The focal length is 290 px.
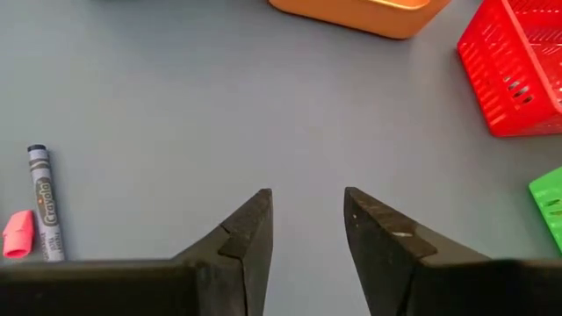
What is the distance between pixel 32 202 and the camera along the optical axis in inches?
6.33

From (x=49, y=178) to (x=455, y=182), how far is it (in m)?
0.260

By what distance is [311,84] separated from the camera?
0.215 m

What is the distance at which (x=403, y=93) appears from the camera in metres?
0.223

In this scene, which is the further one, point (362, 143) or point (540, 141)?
point (540, 141)

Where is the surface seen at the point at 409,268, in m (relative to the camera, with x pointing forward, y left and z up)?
(0.061, -0.028, -0.023)

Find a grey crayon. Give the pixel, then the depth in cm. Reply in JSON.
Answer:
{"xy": [39, 215], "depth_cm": 15.4}

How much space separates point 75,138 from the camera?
0.581 feet

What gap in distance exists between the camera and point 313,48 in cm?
22.7

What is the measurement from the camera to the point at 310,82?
215 mm

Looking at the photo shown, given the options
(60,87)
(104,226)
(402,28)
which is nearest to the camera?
(104,226)

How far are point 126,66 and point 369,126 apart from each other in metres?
0.178

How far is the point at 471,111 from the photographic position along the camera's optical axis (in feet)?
0.738

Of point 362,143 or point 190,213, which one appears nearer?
point 190,213

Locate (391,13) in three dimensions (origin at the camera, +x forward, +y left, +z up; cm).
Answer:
(21.0, -8.2, 10.8)

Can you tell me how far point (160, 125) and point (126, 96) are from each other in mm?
33

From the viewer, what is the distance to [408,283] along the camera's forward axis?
6.2 cm

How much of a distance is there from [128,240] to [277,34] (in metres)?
0.180
